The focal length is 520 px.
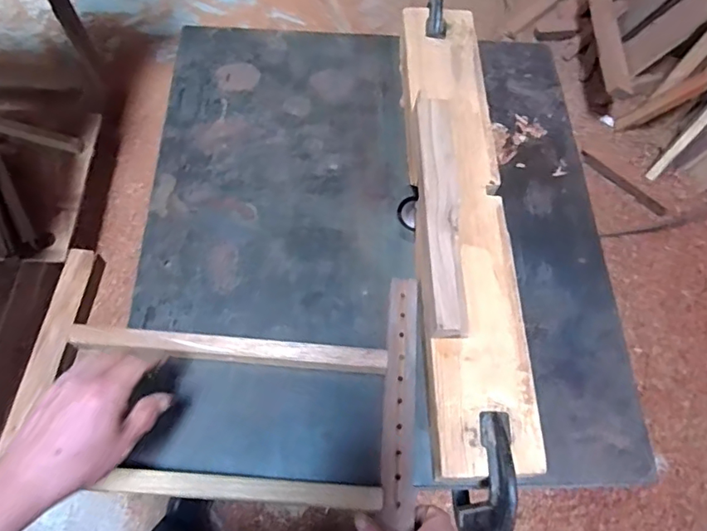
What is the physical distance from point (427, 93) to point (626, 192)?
4.306 feet

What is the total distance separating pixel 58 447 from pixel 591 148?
1852mm

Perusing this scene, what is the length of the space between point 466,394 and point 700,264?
1.428 metres

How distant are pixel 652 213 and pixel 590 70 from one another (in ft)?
1.938

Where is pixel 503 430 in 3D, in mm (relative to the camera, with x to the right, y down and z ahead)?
(143, 158, 500)

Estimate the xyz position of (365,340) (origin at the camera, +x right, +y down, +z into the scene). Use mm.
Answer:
(14, 85, 588)

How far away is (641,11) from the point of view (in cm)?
190.2

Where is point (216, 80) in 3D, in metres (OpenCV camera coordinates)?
(-0.194, -0.262, 0.742)

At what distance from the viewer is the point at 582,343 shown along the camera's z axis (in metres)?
0.608

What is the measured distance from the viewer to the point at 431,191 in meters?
0.593

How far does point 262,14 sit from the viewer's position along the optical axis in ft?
6.704

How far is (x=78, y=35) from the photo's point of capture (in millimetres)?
1381

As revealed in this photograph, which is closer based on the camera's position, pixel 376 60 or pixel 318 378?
pixel 318 378

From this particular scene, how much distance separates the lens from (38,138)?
139.3cm

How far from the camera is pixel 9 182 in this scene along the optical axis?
1366 millimetres

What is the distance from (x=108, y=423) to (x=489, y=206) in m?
0.458

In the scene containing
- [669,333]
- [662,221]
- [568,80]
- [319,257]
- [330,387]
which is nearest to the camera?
[330,387]

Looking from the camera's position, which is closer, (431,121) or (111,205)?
(431,121)

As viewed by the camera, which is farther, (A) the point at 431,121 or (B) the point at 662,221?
(B) the point at 662,221

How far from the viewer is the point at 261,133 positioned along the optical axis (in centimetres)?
71.0

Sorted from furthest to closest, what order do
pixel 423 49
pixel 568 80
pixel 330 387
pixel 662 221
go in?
pixel 568 80, pixel 662 221, pixel 423 49, pixel 330 387

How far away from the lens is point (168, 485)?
1.584ft

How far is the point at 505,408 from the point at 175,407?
0.340 metres
